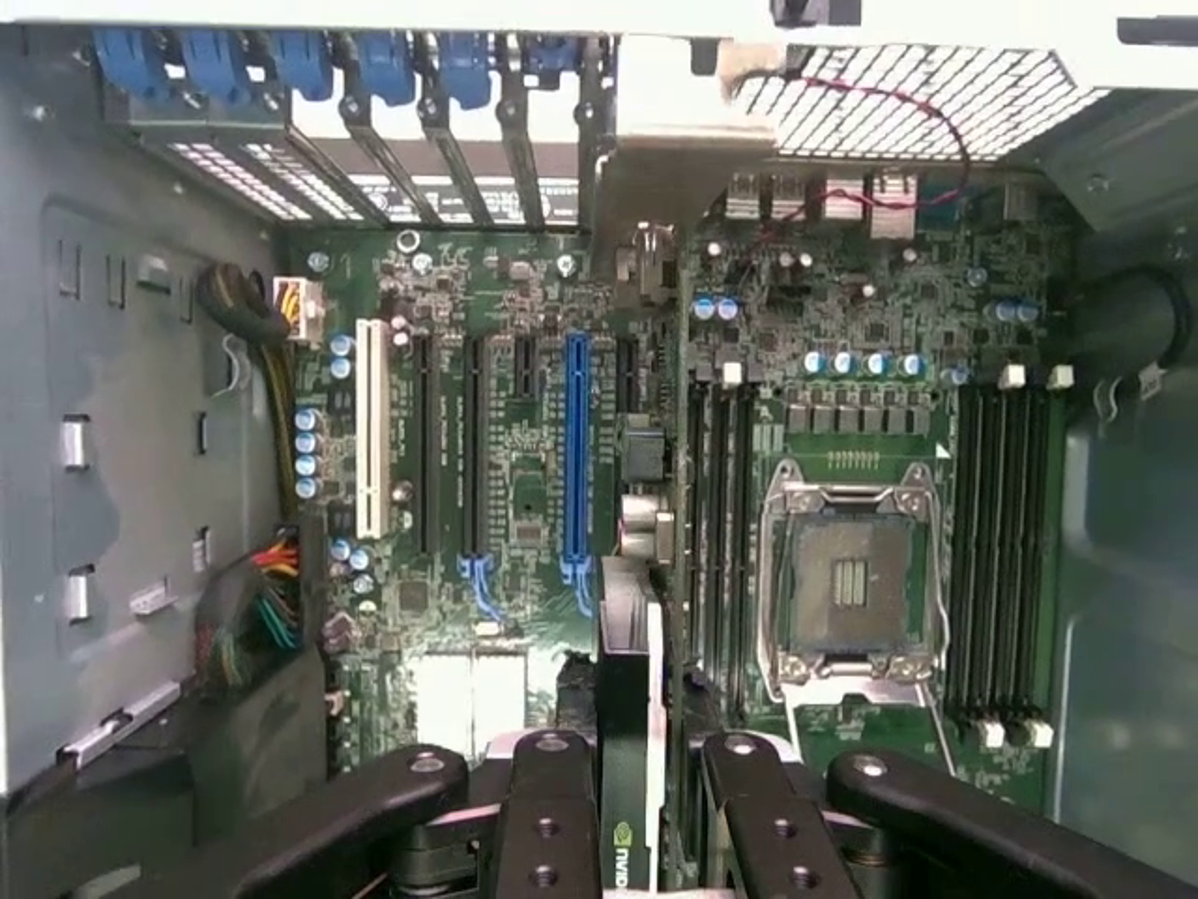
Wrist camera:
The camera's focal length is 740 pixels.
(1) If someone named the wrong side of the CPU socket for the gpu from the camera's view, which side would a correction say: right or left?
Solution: Left
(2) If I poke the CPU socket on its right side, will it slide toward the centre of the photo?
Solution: Yes
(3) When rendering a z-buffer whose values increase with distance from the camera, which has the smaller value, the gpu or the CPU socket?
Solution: The gpu
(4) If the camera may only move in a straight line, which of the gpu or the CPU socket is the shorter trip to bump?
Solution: The gpu
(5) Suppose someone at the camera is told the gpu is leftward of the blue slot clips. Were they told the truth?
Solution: No
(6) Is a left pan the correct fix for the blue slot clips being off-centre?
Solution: Yes
